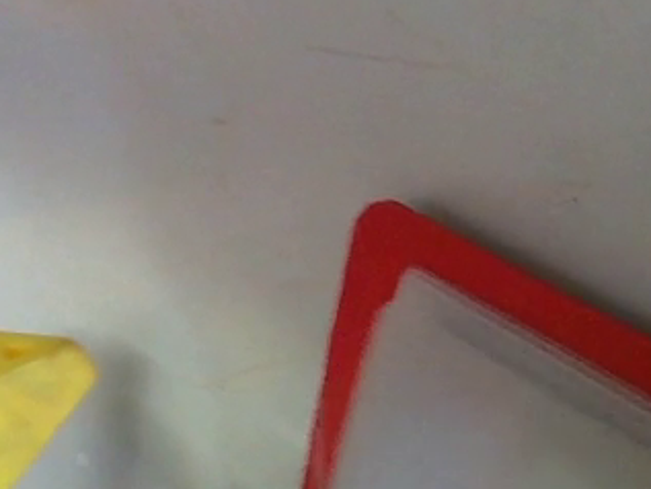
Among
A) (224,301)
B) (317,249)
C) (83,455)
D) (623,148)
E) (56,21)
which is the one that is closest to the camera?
(623,148)

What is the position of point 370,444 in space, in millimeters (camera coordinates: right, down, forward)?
(8, 35, 142)

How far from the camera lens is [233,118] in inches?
5.91

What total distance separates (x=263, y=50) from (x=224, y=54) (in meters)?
0.011

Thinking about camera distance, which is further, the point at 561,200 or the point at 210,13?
the point at 210,13

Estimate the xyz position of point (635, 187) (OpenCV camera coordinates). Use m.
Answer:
(0.037, -0.007, 0.100)

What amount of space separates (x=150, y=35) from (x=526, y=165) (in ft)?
0.286

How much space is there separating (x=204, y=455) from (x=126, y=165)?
0.069 m

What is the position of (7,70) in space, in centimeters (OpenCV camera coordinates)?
(-8.5, -4.6, 21.2)

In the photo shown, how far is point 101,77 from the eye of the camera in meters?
0.179

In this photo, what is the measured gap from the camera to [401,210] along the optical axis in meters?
0.124

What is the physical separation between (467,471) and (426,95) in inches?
2.30

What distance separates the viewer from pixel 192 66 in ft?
0.509

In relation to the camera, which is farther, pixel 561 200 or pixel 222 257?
pixel 222 257

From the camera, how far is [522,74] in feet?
0.351

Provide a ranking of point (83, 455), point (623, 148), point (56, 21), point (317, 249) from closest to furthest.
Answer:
point (623, 148)
point (317, 249)
point (56, 21)
point (83, 455)

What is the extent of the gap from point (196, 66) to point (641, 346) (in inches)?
3.73

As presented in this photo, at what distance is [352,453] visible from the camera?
146 millimetres

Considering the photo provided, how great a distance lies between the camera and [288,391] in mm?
157

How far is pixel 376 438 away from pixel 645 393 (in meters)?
0.051

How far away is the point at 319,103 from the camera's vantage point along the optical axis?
13.4 cm

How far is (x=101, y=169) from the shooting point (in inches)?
7.40

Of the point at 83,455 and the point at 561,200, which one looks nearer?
the point at 561,200
